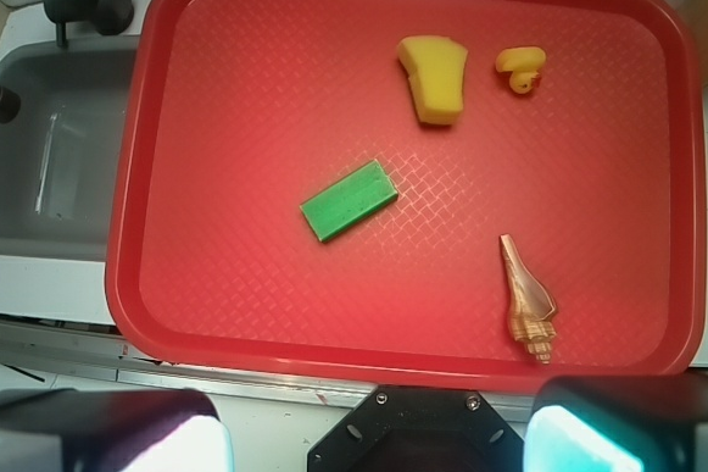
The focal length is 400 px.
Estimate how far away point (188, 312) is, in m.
0.29
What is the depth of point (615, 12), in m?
0.29
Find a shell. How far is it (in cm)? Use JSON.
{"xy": [527, 299], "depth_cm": 26.7}
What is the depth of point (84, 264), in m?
0.31
